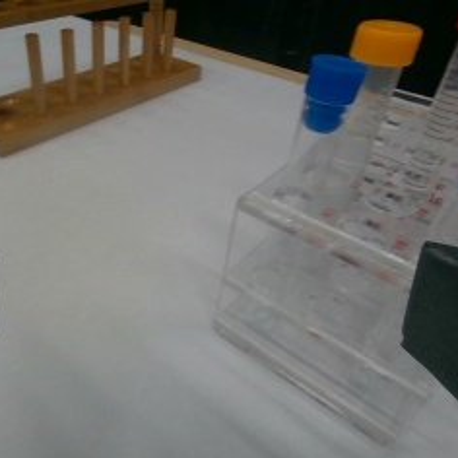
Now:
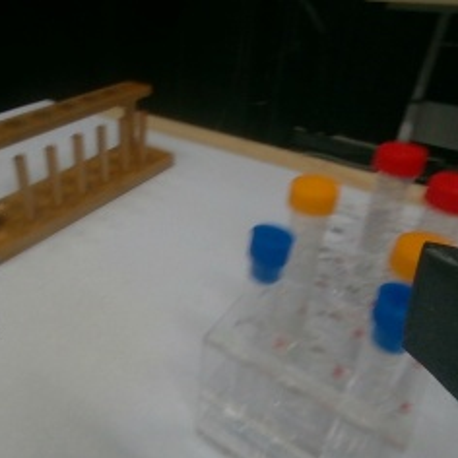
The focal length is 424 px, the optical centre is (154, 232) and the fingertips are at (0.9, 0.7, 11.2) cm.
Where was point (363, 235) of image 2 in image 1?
[430, 120]
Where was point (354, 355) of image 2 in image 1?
[418, 233]
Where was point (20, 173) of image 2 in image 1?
[32, 63]
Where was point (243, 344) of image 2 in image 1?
[285, 211]
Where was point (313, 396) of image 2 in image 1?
[369, 266]
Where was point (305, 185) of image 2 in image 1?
[377, 26]
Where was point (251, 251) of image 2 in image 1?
[307, 91]
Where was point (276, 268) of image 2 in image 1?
[340, 110]
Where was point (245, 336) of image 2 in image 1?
[288, 204]
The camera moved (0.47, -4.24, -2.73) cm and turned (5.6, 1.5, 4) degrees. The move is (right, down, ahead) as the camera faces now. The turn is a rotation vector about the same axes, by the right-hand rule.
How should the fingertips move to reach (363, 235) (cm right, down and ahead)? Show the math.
In image 1: (430, 120)
Lens distortion: small
Without the rotation = (430, 120) rotated by (-5.6, -1.5, -4) degrees = (402, 147)
Shift in y = 147 - 235 = -88 px
Pixels from centre = 147 - 232 = -85 px
Depth = (focal length * move down - pixels from centre * move ahead) / shift = (424 * (-4.24) - (-85) * (-2.73)) / (-88) = (-1797.76 - 232.05) / (-88) = -2029.81 / (-88) = 23.1 cm
Right of the camera = (x - centre x) * depth / focal length = (363 - 154) * 23.1 / 424 = 11.4 cm
Down from the camera = (y - centre y) * depth / focal length = (235 - 232) * 23.1 / 424 = 0.2 cm
Offset = (right, down, depth) - fingertips = (11.4, 0.2, 23.1) - (0.9, 0.7, 11.2) = (10.5, -0.5, 11.9) cm
Would the fingertips close on that exact spot? no
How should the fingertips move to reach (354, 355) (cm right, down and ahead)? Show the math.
In image 1: (418, 233)
Lens distortion: small
Without the rotation = (418, 233) rotated by (-5.6, -1.5, -4) degrees = (404, 256)
Shift in y = 256 - 355 = -99 px
Pixels from centre = 256 - 232 = 24 px
Depth = (focal length * move down - pixels from centre * move ahead) / shift = (424 * (-4.24) - 24 * (-2.73)) / (-99) = (-1797.76 - (-65.52)) / (-99) = -1732.24 / (-99) = 17.5 cm
Right of the camera = (x - centre x) * depth / focal length = (354 - 154) * 17.5 / 424 = 8.3 cm
Down from the camera = (y - centre y) * depth / focal length = (355 - 232) * 17.5 / 424 = 5.1 cm
Offset = (right, down, depth) - fingertips = (8.3, 5.1, 17.5) - (0.9, 0.7, 11.2) = (7.4, 4.4, 6.3) cm
Would the fingertips close on that exact spot? no
